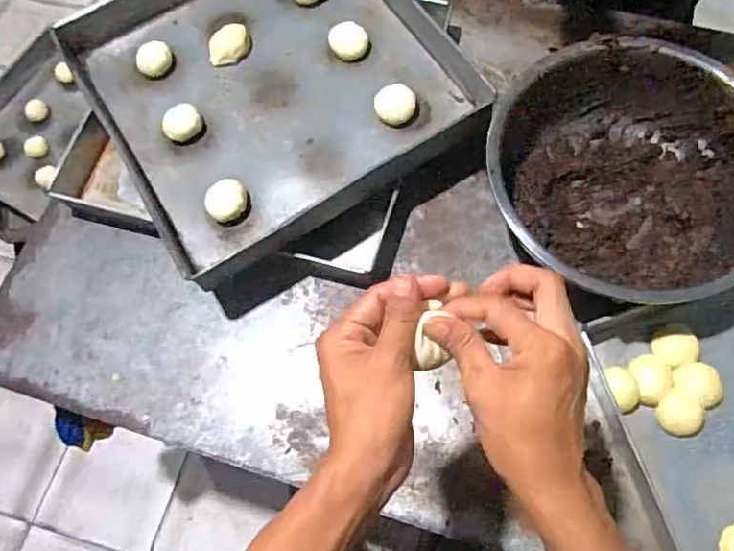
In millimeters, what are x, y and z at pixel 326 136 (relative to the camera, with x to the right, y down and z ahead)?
(-54, -189, 792)

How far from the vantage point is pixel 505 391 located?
350mm

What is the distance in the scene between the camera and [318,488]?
0.34m

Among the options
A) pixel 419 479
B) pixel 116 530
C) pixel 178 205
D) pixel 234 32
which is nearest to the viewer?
pixel 419 479

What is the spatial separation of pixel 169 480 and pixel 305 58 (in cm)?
108.0

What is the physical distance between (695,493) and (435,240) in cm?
43.5

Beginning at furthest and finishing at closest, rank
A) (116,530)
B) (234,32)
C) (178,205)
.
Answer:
(116,530)
(234,32)
(178,205)

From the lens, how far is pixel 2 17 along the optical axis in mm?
2041

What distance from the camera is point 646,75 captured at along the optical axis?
741 mm

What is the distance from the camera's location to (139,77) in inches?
33.01

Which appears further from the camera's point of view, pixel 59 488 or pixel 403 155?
pixel 59 488

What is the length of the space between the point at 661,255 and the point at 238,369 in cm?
57.0

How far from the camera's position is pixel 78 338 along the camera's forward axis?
78.0 cm

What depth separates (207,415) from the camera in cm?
73.5

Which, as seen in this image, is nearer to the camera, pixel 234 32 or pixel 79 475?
pixel 234 32

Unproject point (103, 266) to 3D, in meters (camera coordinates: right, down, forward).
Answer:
(-0.354, -0.013, 0.803)

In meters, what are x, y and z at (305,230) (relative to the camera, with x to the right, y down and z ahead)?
(-0.074, -0.055, 0.715)

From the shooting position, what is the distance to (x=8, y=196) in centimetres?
141.9

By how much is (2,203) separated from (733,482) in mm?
1543

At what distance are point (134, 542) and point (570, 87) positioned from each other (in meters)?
1.37

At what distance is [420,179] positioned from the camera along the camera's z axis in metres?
0.77

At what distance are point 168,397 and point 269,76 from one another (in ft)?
1.52

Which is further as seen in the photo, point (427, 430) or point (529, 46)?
point (529, 46)
